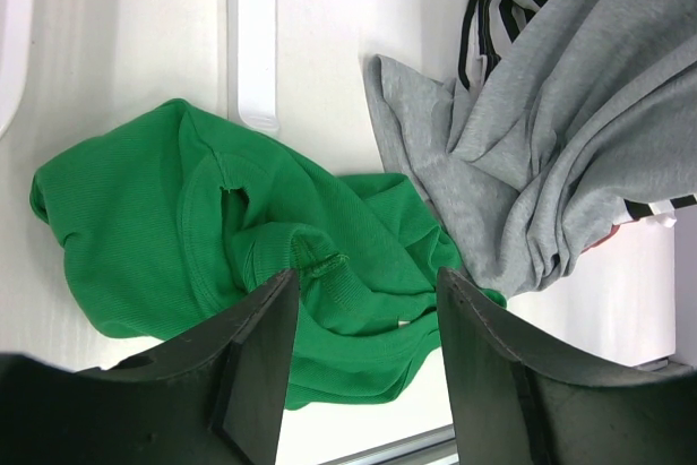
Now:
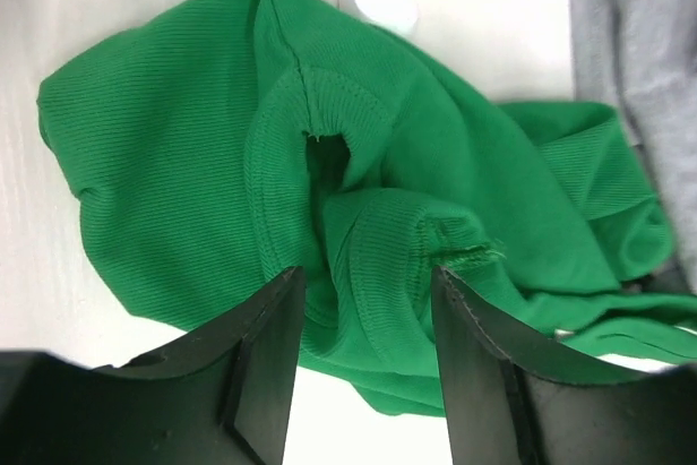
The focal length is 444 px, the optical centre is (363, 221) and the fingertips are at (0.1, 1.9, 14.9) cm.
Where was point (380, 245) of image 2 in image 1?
[272, 258]
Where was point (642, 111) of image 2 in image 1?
[425, 178]
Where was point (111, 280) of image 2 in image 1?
[86, 296]
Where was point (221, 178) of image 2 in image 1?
[159, 228]
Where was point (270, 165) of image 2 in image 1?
[196, 214]
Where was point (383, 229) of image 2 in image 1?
[272, 247]
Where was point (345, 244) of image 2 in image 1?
[249, 261]
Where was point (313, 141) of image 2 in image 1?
[226, 194]
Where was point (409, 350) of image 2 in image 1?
[302, 332]
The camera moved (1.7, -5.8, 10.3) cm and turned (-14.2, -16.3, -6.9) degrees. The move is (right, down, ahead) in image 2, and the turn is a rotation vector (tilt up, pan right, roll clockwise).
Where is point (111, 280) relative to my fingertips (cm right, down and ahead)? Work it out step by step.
In image 1: (86, 296)
Lens distortion: small
With the camera's turn undone = (86, 296) rotated by (14.2, 16.3, 6.9) degrees = (239, 160)
Disparity in x = 239 - 111 = 128 px
Pixels from centre = 239 - 363 = -124 px
Depth = (focal length * move right - pixels from centre * move ahead) / disparity = (444 * 1.7 - (-124) * 10.3) / 128 = (754.8 - (-1277.2)) / 128 = 2032 / 128 = 15.9 cm
Right of the camera = (x - centre x) * depth / focal length = (111 - 363) * 15.9 / 444 = -9.0 cm
Down from the camera = (y - centre y) * depth / focal length = (280 - 221) * 15.9 / 444 = 2.1 cm
From the fingertips = (right, down, depth) - fingertips = (-9.0, 2.1, 15.9) - (0.1, 1.9, 14.9) = (-9.1, 0.2, 1.0) cm
Is that point where the fingertips would close? no
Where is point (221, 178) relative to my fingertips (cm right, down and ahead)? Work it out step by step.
In image 1: (159, 228)
Lens distortion: small
With the camera's turn undone = (159, 228) rotated by (14.2, 16.3, 6.9) degrees = (301, 103)
Disparity in x = 301 - 221 = 80 px
Pixels from centre = 301 - 363 = -62 px
Depth = (focal length * move right - pixels from centre * move ahead) / disparity = (444 * 1.7 - (-62) * 10.3) / 80 = (754.8 - (-638.6)) / 80 = 1393.4 / 80 = 17.4 cm
Right of the camera = (x - centre x) * depth / focal length = (221 - 363) * 17.4 / 444 = -5.6 cm
Down from the camera = (y - centre y) * depth / focal length = (178 - 221) * 17.4 / 444 = -1.7 cm
From the fingertips = (right, down, depth) - fingertips = (-5.6, -1.7, 17.4) - (0.1, 1.9, 14.9) = (-5.7, -3.6, 2.5) cm
Is that point where the fingertips would close? no
